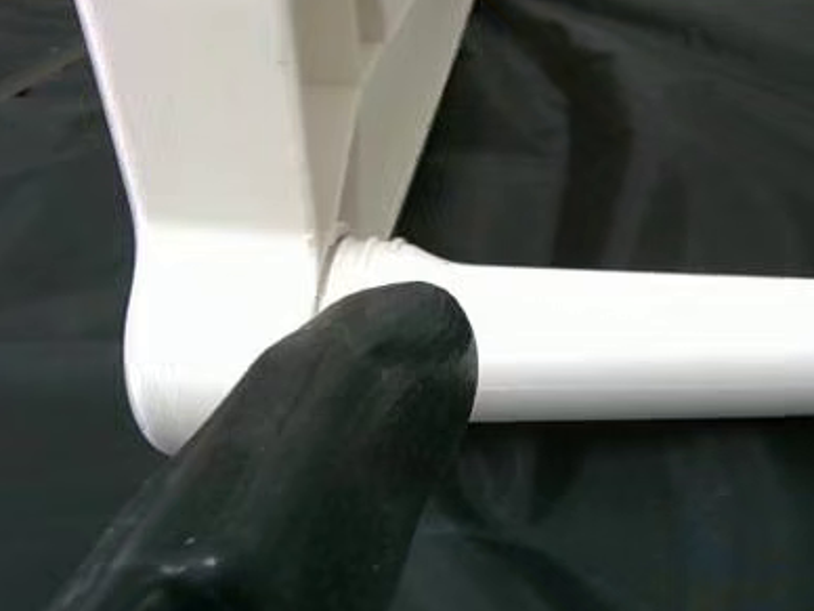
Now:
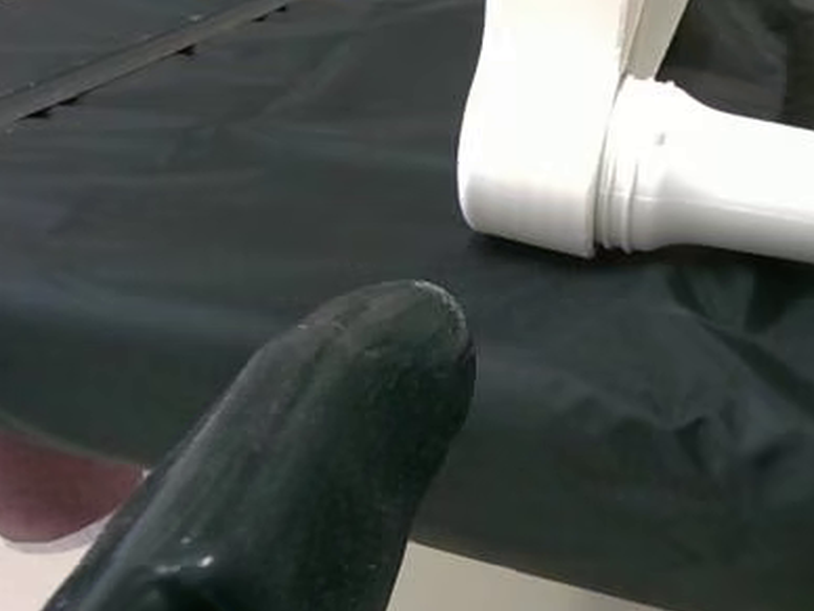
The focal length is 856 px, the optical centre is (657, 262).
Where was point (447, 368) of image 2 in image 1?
on the gripper
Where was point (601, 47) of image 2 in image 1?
[288, 236]
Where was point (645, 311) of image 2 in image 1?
hidden
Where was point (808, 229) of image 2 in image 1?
[581, 399]
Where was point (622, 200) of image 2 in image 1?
hidden
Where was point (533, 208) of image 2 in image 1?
hidden
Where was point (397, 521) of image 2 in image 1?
on the gripper
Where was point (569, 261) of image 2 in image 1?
hidden
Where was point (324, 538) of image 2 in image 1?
on the gripper
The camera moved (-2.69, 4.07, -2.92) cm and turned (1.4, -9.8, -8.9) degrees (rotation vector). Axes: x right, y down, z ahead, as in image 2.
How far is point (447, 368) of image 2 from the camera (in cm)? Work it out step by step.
In image 1: it moves with the camera, so can't triangulate
Estimated depth ≈ 9.2 cm
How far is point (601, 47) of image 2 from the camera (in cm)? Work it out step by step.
In image 1: (288, 236)
Lens distortion: small
With the camera's turn undone = (288, 236) rotated by (-1.4, 9.8, 8.9) degrees = (457, 215)
Parallax in y = 215 − 47 = 168 px
Pixels from centre = 215 − 262 = -47 px
Depth = (focal length × move down − pixels from centre × move ahead) / parallax = (856 × 4.07 − (-47) × (-2.92)) / 168 = (3483.92 − 137.24) / 168 = 3346.68 / 168 = 19.9 cm
